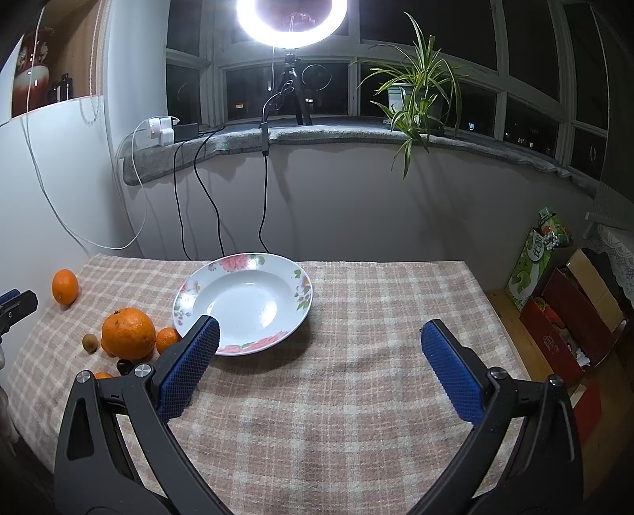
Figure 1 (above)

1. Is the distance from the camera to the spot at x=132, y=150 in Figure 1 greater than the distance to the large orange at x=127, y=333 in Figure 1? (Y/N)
Y
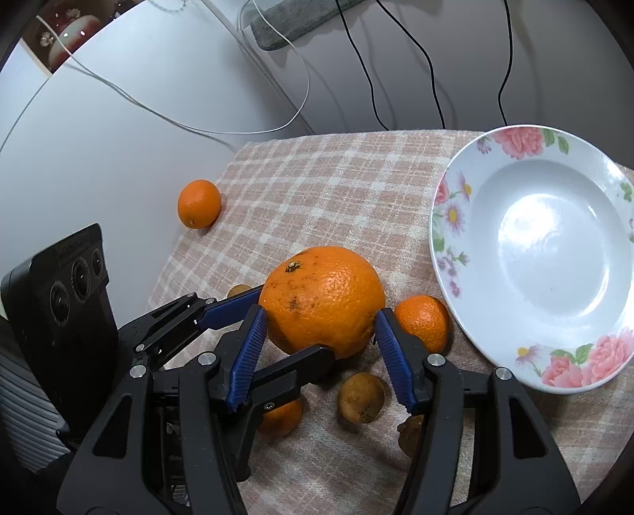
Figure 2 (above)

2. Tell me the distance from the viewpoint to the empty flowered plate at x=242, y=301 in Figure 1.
31 cm
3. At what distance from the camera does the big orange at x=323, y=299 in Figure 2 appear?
11 cm
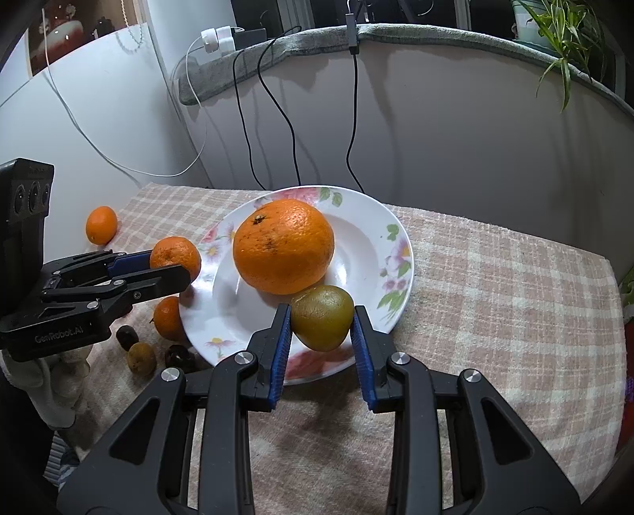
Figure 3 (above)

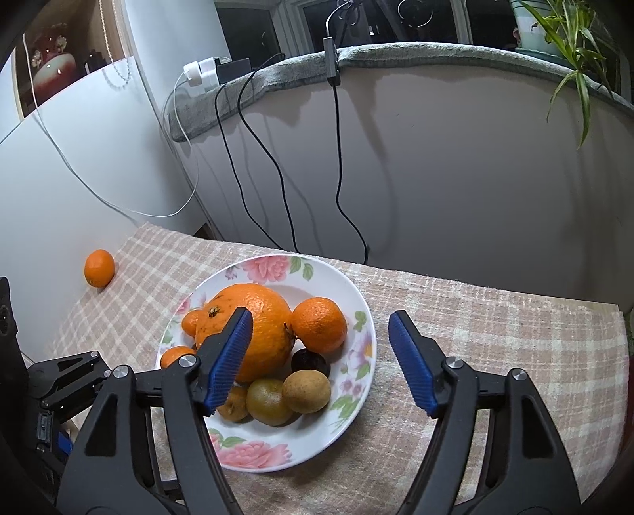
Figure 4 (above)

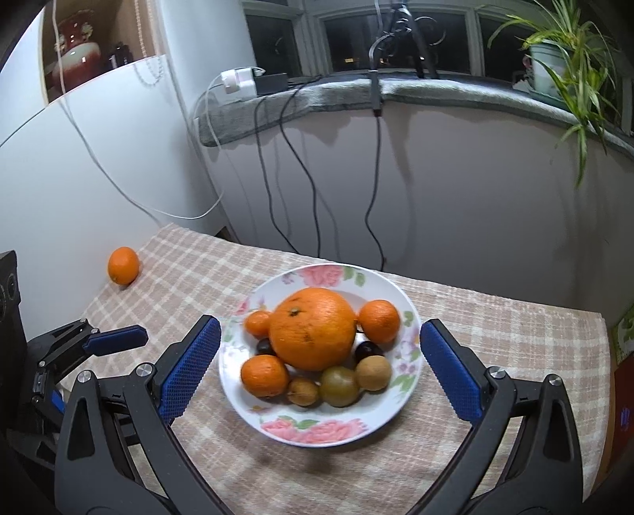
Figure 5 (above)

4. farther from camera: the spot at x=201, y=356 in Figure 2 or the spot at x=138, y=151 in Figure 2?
The spot at x=138, y=151 in Figure 2
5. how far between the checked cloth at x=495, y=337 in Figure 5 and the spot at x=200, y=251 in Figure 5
43 cm
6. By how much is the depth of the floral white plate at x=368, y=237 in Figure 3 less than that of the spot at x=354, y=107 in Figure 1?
84 cm
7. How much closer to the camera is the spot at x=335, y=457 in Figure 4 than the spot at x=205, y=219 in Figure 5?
49 cm
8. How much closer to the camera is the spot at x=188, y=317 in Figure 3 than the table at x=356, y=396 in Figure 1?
5 cm
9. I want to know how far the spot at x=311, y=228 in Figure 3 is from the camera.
15 cm
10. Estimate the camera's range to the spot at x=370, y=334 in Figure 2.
12 cm
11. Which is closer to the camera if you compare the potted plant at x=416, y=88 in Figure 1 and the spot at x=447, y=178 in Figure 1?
The potted plant at x=416, y=88 in Figure 1
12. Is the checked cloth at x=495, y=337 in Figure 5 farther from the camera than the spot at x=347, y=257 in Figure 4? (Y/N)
N
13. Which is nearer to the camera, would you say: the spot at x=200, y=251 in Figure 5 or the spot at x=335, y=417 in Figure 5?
The spot at x=335, y=417 in Figure 5
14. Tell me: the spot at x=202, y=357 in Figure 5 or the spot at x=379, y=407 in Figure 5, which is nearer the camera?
The spot at x=202, y=357 in Figure 5
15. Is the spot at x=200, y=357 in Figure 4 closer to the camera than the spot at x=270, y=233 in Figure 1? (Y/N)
Y
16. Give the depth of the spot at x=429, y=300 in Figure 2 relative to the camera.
11 cm
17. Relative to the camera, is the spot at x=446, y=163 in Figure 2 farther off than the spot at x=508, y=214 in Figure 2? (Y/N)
Y
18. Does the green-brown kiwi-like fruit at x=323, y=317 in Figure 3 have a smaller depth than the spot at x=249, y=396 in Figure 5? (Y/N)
Y
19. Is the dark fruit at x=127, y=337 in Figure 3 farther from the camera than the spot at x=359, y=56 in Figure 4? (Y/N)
N
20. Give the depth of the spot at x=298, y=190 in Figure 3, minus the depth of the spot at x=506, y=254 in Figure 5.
-12 cm
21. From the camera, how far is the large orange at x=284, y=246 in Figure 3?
15 cm
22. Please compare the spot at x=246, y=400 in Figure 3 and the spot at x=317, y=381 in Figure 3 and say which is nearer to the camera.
The spot at x=246, y=400 in Figure 3
